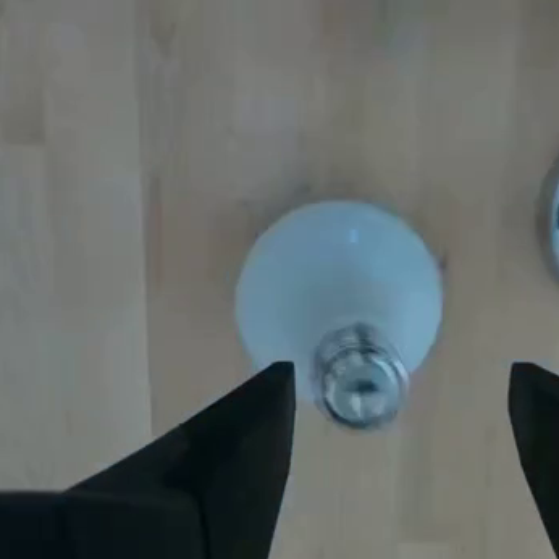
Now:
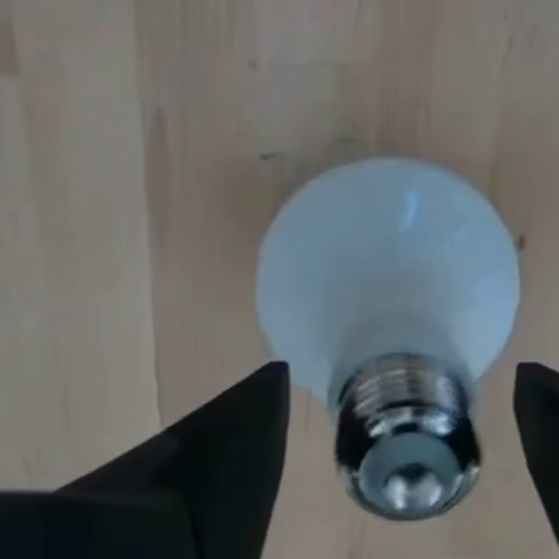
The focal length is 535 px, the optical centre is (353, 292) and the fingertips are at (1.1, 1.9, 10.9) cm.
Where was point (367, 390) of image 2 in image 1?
[330, 348]
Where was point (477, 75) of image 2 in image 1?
[400, 138]
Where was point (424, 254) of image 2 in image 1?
[364, 267]
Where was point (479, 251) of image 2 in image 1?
[409, 267]
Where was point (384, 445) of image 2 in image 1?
[344, 375]
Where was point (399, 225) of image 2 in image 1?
[345, 247]
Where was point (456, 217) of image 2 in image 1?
[390, 242]
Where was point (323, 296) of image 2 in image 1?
[290, 302]
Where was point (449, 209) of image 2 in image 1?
[385, 236]
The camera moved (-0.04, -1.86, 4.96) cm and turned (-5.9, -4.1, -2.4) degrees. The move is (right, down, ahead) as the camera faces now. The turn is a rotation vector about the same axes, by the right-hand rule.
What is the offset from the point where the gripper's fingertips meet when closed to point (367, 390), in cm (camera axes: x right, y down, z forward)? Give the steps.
Match in image 1: (330, 348)
Lens distortion: small
Without the rotation = (330, 348) rotated by (5.9, 4.1, 2.4) degrees = (367, 292)
Parallax in y = 292 - 390 = -98 px
Pixels from centre = 292 - 292 = 0 px
Depth = (focal length · move down - pixels from centre · move ahead) / parallax = (535 · (-1.86) - 0 · 4.96) / (-98) = (-995.1 - 0) / (-98) = -995.1 / (-98) = 10.2 cm
Right of the camera = (x - centre x) · depth / focal length = (367 - 353) · 10.2 / 535 = 0.3 cm
Down from the camera = (y - centre y) · depth / focal length = (390 - 292) · 10.2 / 535 = 1.9 cm
From the fingertips = (right, down, depth) - fingertips = (0.3, 1.9, 10.2) - (1.1, 1.9, 10.9) = (-0.8, 0.0, -0.7) cm
Between the fingers? yes
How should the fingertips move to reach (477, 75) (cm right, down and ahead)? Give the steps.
Match in image 1: (400, 138)
Lens distortion: small
Without the rotation = (400, 138) rotated by (5.9, 4.1, 2.4) degrees = (449, 78)
Parallax in x = 449 - 477 = -28 px
Pixels from centre = 449 - 353 = 96 px
Depth = (focal length · move right - pixels from centre · move ahead) / parallax = (535 · (-0.04) - 96 · 4.96) / (-28) = (-21.4 - 476.16) / (-28) = -497.56 / (-28) = 17.8 cm
Right of the camera = (x - centre x) · depth / focal length = (477 - 353) · 17.8 / 535 = 4.1 cm
Down from the camera = (y - centre y) · depth / focal length = (75 - 292) · 17.8 / 535 = -7.2 cm
From the fingertips = (right, down, depth) - fingertips = (4.1, -7.2, 17.8) - (1.1, 1.9, 10.9) = (3.0, -9.1, 6.9) cm
Between the fingers? no
